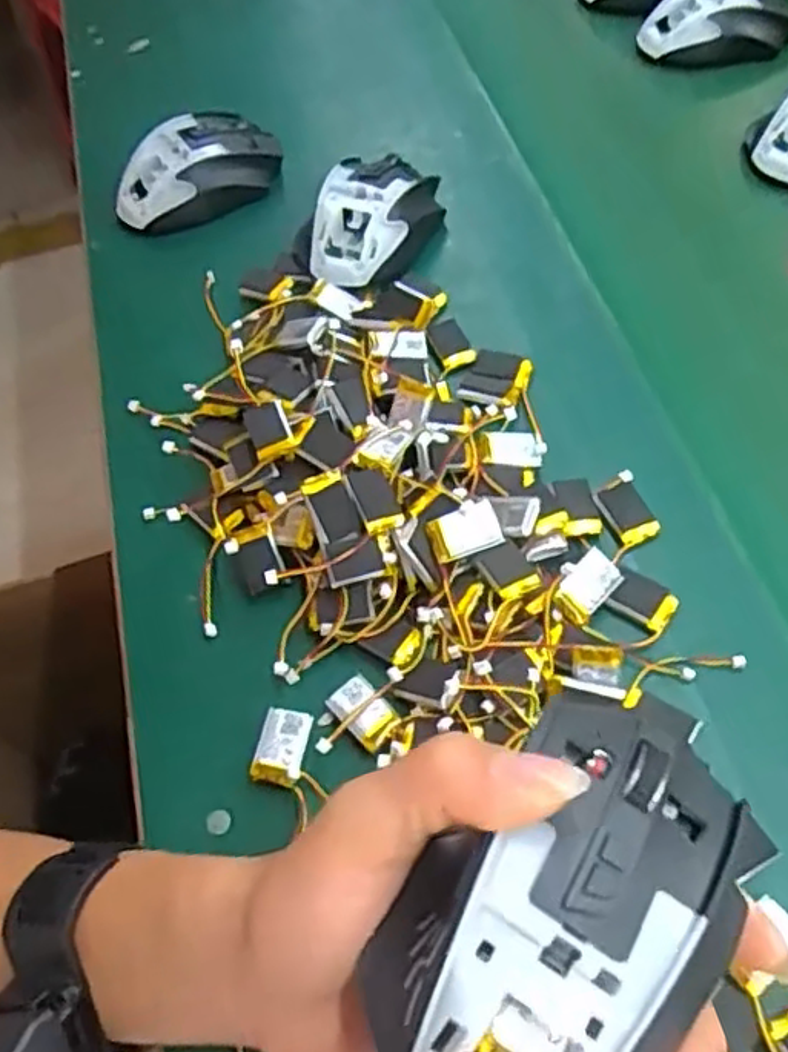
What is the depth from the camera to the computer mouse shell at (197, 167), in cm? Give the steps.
Opposite edges: (114, 212), (280, 145)
True size parallel to the image plane ≈ 11.9 cm
Size in the image = √((280 − 114)² + (212 − 145)²) = 179 px
Focal length ≈ 880 px
Distance = focal length × true size ÷ size in the image = 880 × 11.9 ÷ 179 = 58.5 cm
